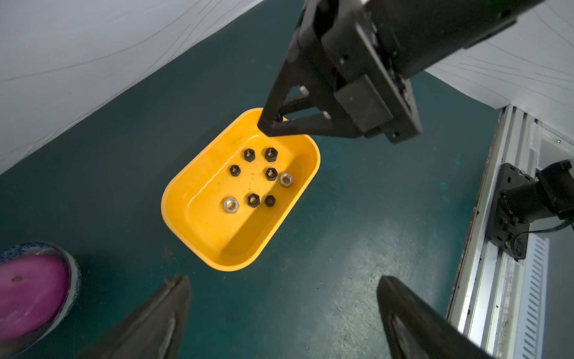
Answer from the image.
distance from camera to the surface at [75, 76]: 34.7 cm
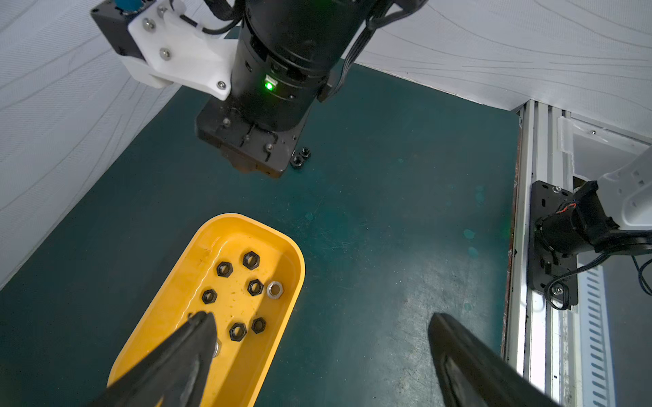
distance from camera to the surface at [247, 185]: 41.5 cm
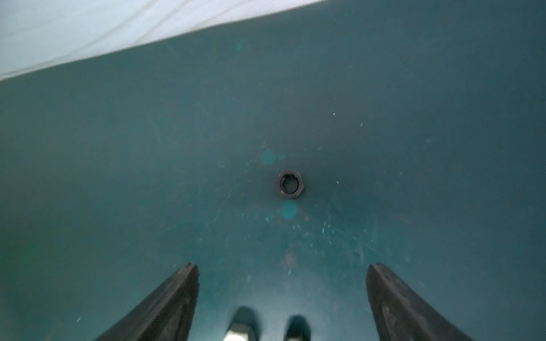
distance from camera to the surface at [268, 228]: 15.8 cm
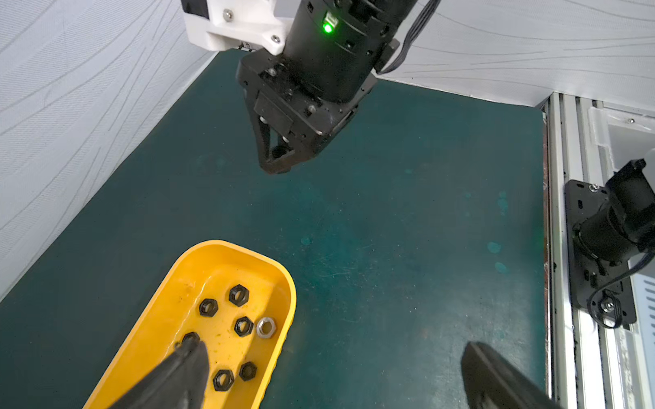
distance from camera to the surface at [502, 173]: 44.7 cm
